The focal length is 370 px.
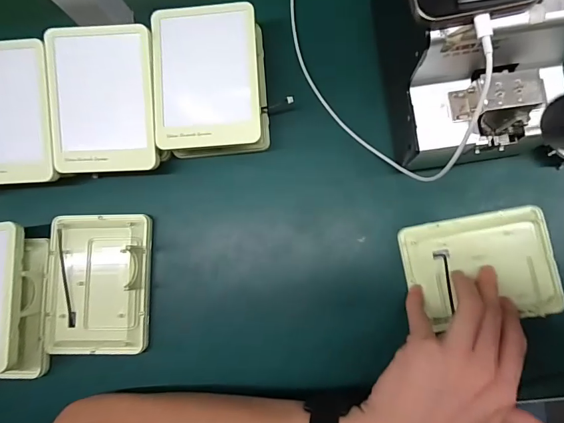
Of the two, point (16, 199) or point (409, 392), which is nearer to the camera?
point (409, 392)

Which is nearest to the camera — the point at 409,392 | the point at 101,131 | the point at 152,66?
the point at 409,392

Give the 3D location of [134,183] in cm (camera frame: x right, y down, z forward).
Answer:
(-15.4, -3.0, 40.3)

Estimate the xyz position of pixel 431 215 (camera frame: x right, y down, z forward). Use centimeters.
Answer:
(15.1, 0.4, 36.6)

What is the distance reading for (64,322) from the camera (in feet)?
1.219

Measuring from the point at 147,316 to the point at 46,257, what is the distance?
0.379ft

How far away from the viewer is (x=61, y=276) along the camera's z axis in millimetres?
372

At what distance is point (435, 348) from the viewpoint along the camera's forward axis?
0.267 meters

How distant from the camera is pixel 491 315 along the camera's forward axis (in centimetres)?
28.6

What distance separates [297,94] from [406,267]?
206 millimetres

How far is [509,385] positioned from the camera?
0.872 ft

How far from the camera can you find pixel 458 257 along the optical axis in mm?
341

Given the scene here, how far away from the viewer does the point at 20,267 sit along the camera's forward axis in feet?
1.203

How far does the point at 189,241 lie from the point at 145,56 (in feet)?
0.599

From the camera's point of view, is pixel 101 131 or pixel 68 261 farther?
pixel 101 131

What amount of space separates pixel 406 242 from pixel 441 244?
0.031 m

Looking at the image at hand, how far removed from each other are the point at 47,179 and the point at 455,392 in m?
0.397

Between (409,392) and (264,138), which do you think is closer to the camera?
(409,392)

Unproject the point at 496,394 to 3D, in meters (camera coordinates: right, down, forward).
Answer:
(0.155, 0.132, 0.260)

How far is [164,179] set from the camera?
39.9 centimetres

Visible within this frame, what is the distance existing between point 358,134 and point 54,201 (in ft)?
1.050

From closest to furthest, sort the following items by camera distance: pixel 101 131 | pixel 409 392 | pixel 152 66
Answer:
pixel 409 392, pixel 152 66, pixel 101 131

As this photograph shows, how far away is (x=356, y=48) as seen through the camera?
39.5 centimetres
